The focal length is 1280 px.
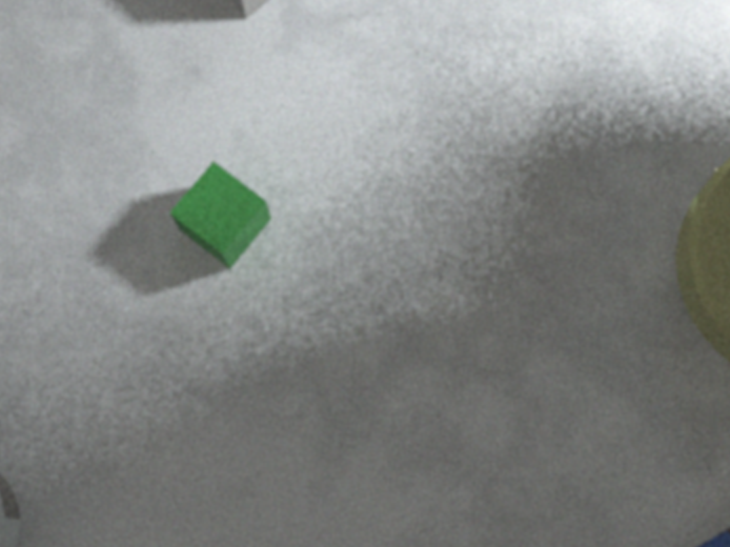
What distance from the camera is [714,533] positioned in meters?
0.589

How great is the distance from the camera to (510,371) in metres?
0.606

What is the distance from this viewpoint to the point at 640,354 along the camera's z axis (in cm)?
60.7

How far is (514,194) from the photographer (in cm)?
62.5
